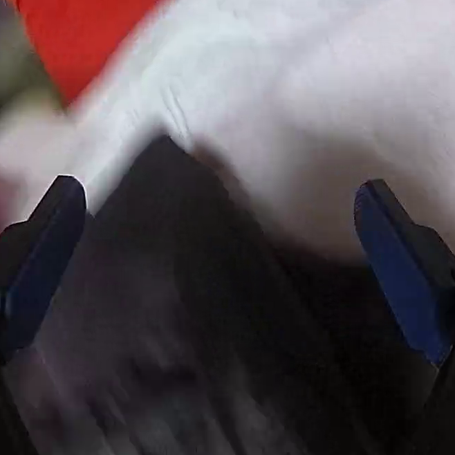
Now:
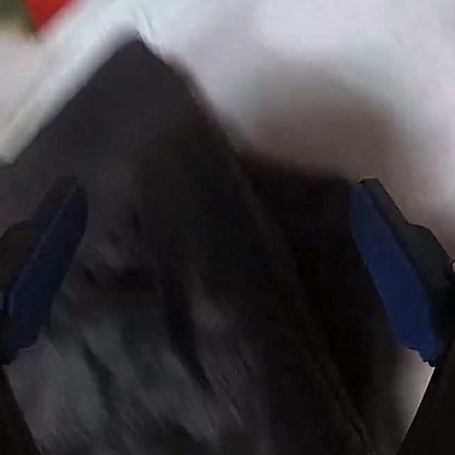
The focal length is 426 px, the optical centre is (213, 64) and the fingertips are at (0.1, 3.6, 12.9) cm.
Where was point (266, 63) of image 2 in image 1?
[296, 142]
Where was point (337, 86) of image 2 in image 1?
[369, 162]
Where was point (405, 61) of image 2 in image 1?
[437, 130]
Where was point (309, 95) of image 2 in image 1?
[342, 174]
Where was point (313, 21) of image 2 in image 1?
[340, 91]
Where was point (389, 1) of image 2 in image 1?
[416, 63]
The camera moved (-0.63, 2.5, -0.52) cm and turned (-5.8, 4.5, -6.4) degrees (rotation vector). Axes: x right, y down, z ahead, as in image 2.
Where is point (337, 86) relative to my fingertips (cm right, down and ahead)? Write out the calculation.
Match in image 1: (369, 162)
Lens distortion: too large to triangulate
Depth: about 21.3 cm
Right of the camera: about 6.4 cm
Down from the camera: about 1.1 cm
From the fingertips = (right, down, depth) - fingertips = (6.4, 1.1, 21.3) - (0.1, 3.6, 12.9) = (6.3, -2.5, 8.4) cm
Would closing now pinch that exact spot? no
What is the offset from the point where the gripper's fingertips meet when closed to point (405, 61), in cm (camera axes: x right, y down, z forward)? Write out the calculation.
Match in image 1: (437, 130)
Lens distortion: too large to triangulate
Depth: about 19.5 cm
Right of the camera: about 9.5 cm
Down from the camera: about -0.2 cm
From the fingertips = (right, down, depth) - fingertips = (9.5, -0.2, 19.5) - (0.1, 3.6, 12.9) = (9.4, -3.8, 6.6) cm
Would closing now pinch that exact spot? no
